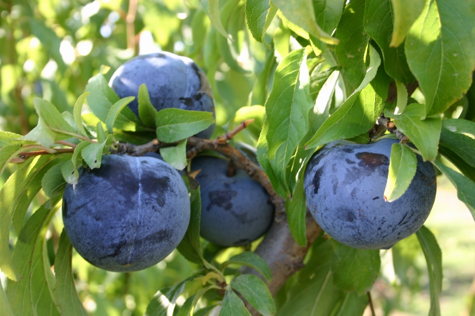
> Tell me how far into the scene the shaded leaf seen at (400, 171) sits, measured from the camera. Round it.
24 cm
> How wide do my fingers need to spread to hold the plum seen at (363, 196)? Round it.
6 cm
